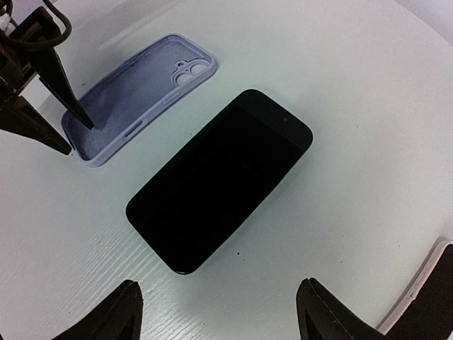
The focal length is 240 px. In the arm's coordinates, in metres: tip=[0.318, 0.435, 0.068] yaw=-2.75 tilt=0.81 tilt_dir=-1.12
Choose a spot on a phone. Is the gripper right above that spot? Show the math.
Phone: at (199, 198)
Spot straight below the gripper: (226, 278)
Gap right in the picture ≈ -0.018 m
Gap up in the picture ≈ 0.057 m
Picture right, in the arm's axes = (cos(yaw), sin(yaw)) = (cos(-2.75), sin(-2.75)) = (-0.924, -0.382)
Picture up, in the arm's axes = (-sin(yaw), cos(yaw)) = (0.382, -0.924)
Move = gap right × picture right + gap up × picture up = -0.018 × (-0.924, -0.382) + 0.057 × (0.382, -0.924) = (0.038, -0.046) m
Target = tip + move = (0.318, 0.435) + (0.038, -0.046) = (0.356, 0.389) m
Length of the move = √(0.038² + (-0.046)²) = 0.060 m
Lined up (within 0.02 m)? 0.060 ≥ 0.02, so no
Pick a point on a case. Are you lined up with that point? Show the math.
Case: at (153, 79)
Spot straight below the gripper: (226, 278)
Gap right in the picture ≈ -0.065 m
Gap up in the picture ≈ 0.173 m
Picture right, in the arm's axes = (cos(yaw), sin(yaw)) = (cos(-2.75), sin(-2.75)) = (-0.924, -0.382)
Picture up, in the arm's axes = (-sin(yaw), cos(yaw)) = (0.382, -0.924)
Move = gap right × picture right + gap up × picture up = -0.065 × (-0.924, -0.382) + 0.173 × (0.382, -0.924) = (0.126, -0.135) m
Target = tip + move = (0.318, 0.435) + (0.126, -0.135) = (0.444, 0.300) m
Length of the move = √(0.126² + (-0.135)²) = 0.185 m
Lined up (within 0.02 m)? 0.185 ≥ 0.02, so no
